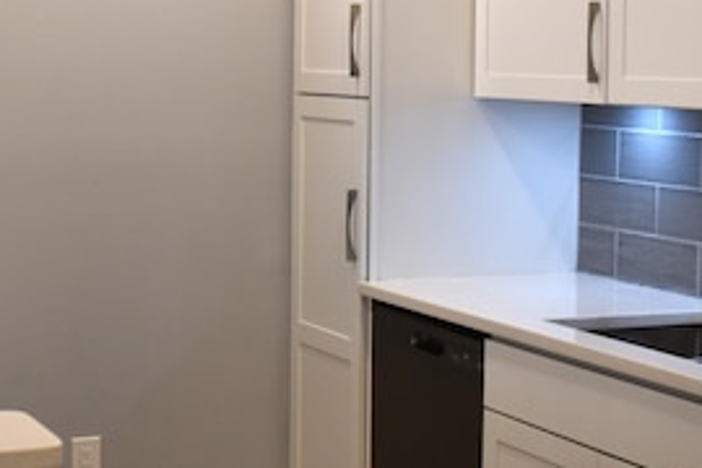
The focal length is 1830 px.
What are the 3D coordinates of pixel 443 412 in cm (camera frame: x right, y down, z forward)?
(20, 39, 400)

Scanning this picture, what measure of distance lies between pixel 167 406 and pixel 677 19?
1714 mm

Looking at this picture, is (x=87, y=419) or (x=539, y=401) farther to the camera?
(x=87, y=419)

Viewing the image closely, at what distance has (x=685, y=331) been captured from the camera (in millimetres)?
3876

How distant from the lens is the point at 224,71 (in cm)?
458

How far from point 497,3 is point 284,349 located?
1.09 metres

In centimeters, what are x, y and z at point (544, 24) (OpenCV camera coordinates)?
(43, -46, 406)

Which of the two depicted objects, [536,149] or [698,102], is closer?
[698,102]

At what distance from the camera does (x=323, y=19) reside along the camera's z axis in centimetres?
445

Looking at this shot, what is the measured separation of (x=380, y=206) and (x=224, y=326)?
613 mm

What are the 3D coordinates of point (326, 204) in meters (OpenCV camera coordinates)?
(-0.06, -0.07, 4.46)

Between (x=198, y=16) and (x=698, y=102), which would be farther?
(x=198, y=16)

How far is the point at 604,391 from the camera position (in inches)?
135

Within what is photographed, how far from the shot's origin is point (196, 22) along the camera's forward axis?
4535mm

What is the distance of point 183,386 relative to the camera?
15.2 feet

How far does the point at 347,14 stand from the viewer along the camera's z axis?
433 cm

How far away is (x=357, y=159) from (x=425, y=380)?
0.57 meters

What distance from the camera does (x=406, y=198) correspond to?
4.31m

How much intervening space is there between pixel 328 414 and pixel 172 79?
3.01 ft

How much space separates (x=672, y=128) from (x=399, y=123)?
0.62m

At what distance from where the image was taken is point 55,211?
443 cm
